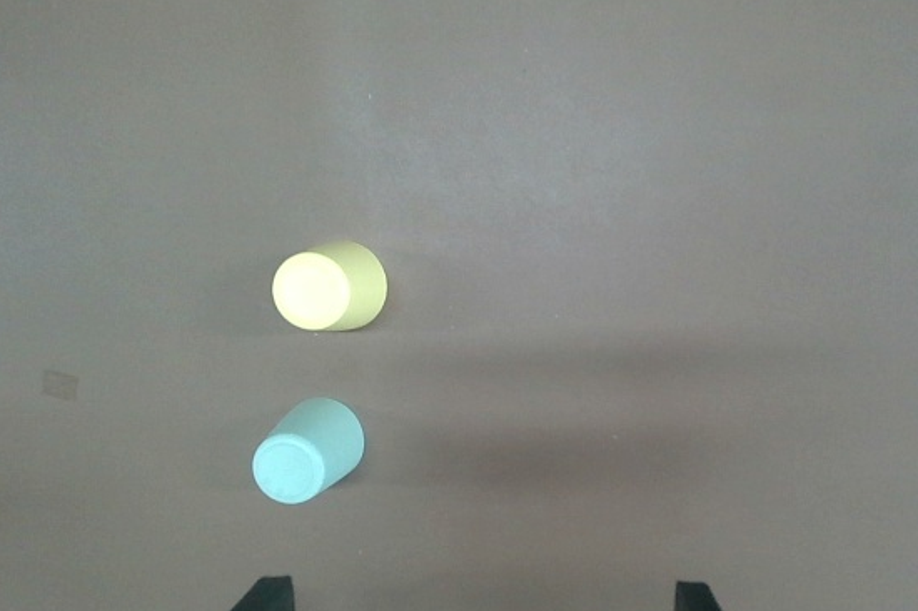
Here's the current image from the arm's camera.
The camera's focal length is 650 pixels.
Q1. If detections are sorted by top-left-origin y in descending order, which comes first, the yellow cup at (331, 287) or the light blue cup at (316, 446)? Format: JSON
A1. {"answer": "the light blue cup"}

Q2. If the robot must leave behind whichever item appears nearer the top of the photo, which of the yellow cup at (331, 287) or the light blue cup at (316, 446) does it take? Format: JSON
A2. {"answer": "the light blue cup"}

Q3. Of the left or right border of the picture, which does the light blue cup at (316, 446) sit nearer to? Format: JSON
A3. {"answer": "left"}

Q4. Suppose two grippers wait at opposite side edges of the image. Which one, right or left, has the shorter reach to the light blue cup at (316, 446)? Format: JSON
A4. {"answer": "left"}

